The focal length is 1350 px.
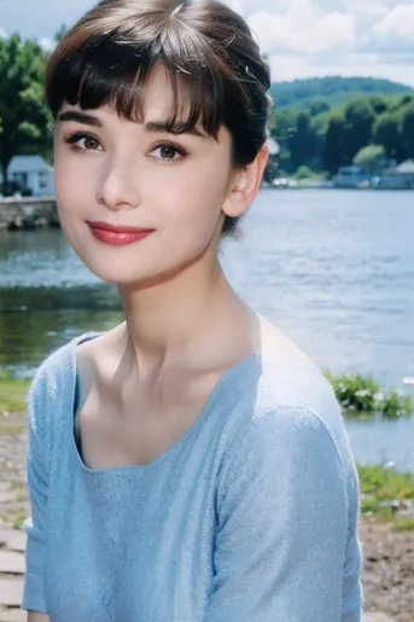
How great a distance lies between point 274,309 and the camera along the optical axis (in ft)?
75.0

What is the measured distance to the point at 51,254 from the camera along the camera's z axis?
43.0 meters

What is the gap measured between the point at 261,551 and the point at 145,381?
0.45 meters

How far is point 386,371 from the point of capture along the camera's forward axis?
14868 mm

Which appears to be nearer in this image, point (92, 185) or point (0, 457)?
point (92, 185)

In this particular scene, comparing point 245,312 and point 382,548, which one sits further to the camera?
point 382,548

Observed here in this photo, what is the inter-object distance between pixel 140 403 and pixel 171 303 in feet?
0.54

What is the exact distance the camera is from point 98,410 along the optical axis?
220cm

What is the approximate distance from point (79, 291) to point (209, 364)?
25.4 m

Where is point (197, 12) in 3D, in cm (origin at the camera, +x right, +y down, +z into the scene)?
(-1, -43, 196)

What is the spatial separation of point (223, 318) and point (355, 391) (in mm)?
9269

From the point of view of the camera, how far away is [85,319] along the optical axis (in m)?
21.3

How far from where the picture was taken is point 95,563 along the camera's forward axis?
2.00 metres

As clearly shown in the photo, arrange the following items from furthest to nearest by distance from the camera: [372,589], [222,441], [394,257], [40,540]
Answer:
[394,257] → [372,589] → [40,540] → [222,441]

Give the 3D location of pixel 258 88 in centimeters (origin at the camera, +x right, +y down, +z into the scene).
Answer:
(8, -33, 200)

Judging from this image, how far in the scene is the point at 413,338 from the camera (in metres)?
18.8

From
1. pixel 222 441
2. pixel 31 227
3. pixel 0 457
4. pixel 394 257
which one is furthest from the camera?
pixel 31 227

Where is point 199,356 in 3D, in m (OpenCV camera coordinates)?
(-0.01, 0.07, 2.05)

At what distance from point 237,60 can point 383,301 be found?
23.6 metres

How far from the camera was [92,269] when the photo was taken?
6.80 ft

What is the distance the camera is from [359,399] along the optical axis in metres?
11.2

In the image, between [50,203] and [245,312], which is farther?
[50,203]

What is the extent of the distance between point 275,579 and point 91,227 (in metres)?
0.60
